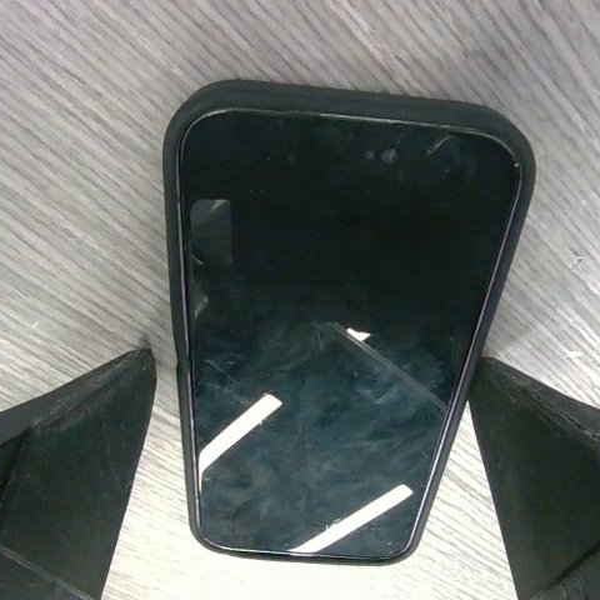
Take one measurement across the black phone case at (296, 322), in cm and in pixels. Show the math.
Physical span: about 7.9 cm
Opposite edges: (171, 311), (485, 340)
Span in pixels = sqrt((485 - 171)^2 + (340 - 311)^2) = 315 px
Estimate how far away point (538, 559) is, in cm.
10.3
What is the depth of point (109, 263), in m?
0.134
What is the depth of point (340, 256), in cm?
12.4
